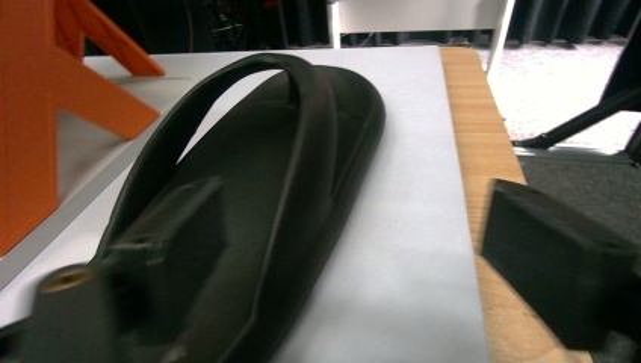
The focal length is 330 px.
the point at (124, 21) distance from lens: 1.551 meters
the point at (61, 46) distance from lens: 0.332 meters
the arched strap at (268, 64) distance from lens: 0.208 meters
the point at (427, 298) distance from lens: 0.143 meters
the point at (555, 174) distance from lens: 1.062 meters
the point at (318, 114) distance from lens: 0.164 meters
